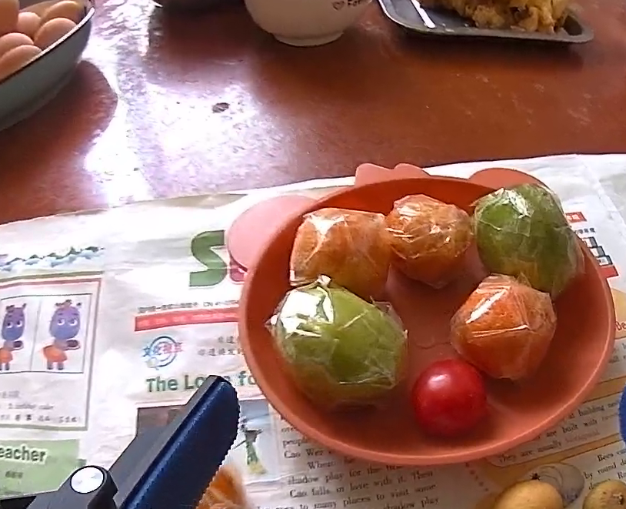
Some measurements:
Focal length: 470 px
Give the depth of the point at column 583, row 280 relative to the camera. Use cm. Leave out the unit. 18.7
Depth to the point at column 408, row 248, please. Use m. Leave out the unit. 0.197
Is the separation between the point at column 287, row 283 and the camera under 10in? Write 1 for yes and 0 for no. 1
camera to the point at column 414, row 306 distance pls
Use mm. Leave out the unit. 208
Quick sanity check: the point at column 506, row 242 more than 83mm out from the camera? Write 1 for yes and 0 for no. 1
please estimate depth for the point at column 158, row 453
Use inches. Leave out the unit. 3.4
